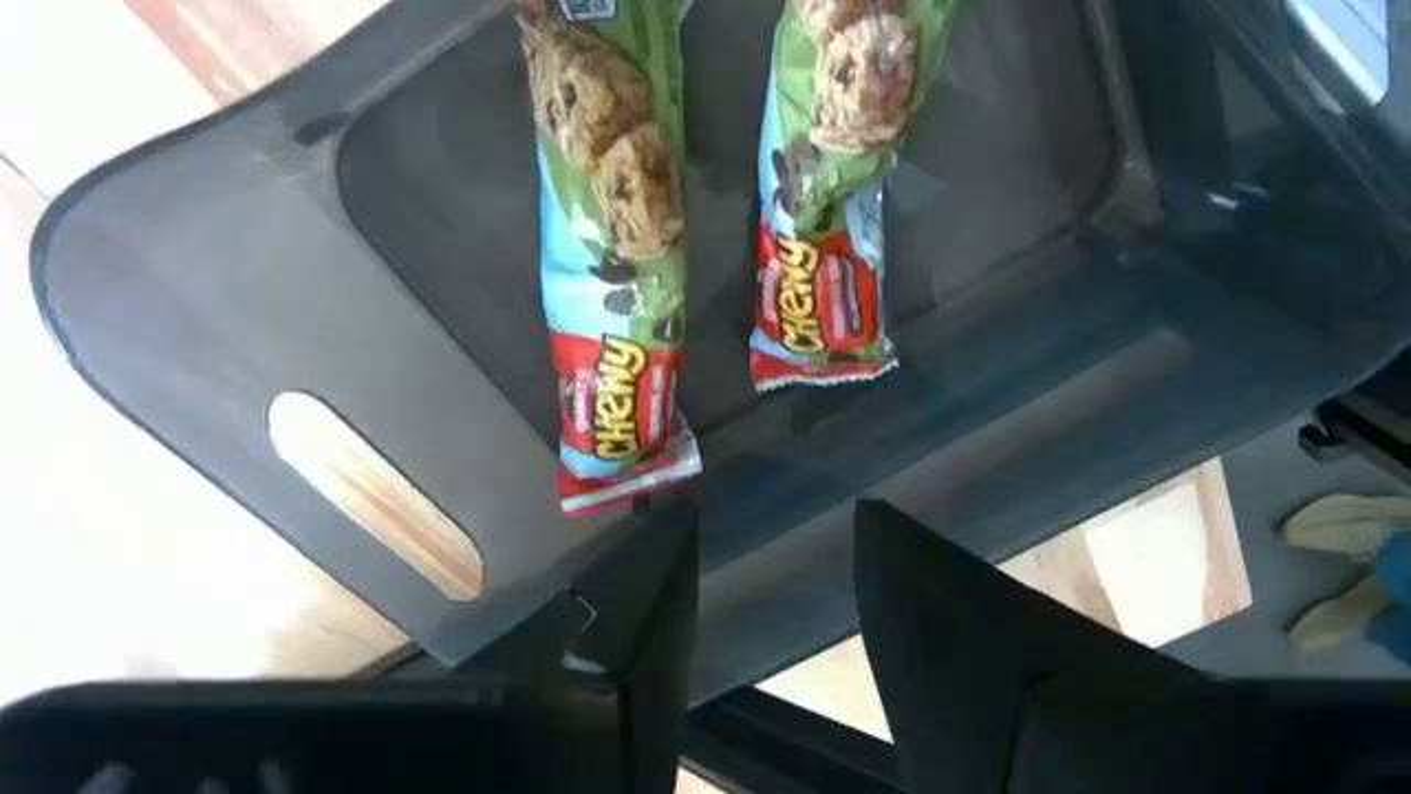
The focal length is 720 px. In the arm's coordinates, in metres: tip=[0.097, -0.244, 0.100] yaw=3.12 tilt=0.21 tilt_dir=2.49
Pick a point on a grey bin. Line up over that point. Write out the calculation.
Grey bin: pixel (199, 287)
Going straight down, the gripper lands at: (691, 317)
Error right in the picture ≈ -0.121 m
Error up in the picture ≈ 0.014 m
Picture right, in the arm's axes = (cos(yaw), sin(yaw)) = (cos(3.12), sin(3.12)) = (-1.000, 0.022)
Picture up, in the arm's axes = (-sin(yaw), cos(yaw)) = (-0.022, -1.000)
Move = error right × picture right + error up × picture up = -0.121 × (-1.000, 0.022) + 0.014 × (-0.022, -1.000) = (0.121, -0.017) m
Target = tip + move = (0.097, -0.244) + (0.121, -0.017) = (0.218, -0.261) m
Length of the move = √(0.121² + (-0.017)²) = 0.122 m
Lined up already (within 0.02 m)? 0.122 ≥ 0.02, so no
